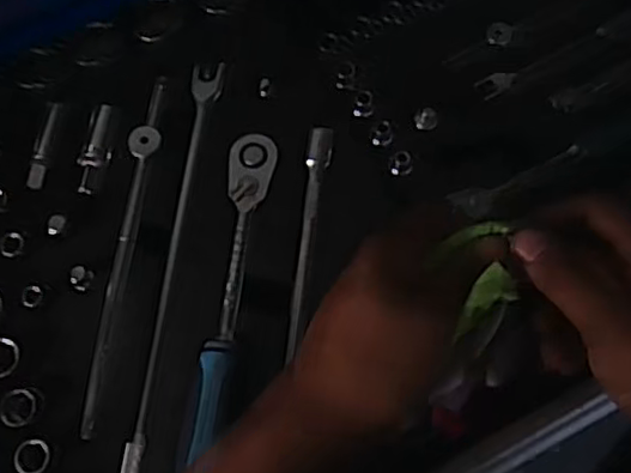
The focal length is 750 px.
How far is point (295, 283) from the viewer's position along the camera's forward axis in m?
0.482

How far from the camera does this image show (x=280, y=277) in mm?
481

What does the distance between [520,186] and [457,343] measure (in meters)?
0.172

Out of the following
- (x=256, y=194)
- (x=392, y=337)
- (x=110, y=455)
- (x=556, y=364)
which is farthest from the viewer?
(x=256, y=194)

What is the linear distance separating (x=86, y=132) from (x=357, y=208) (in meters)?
0.193

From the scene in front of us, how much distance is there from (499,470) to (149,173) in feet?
0.928

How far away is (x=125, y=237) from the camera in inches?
19.15

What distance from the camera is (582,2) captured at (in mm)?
539

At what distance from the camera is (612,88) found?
52.2cm

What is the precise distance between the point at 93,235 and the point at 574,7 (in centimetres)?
37.1

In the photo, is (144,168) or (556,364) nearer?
(556,364)

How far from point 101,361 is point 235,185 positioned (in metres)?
0.140

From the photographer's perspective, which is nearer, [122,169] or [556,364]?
[556,364]

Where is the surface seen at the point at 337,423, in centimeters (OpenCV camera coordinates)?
(0.9, 8.5, 34.9)

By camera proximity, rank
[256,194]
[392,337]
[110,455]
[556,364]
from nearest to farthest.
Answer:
[392,337]
[556,364]
[110,455]
[256,194]

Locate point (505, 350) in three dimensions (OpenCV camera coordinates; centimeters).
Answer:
(9.4, 5.6, 38.1)

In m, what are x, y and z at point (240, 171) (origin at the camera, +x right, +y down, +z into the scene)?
(-0.051, -0.043, 0.499)

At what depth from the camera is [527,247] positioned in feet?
1.203

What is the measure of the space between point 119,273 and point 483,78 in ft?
0.920

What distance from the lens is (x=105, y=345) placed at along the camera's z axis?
46.5cm

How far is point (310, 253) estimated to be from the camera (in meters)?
0.488

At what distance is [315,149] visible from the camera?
19.95 inches
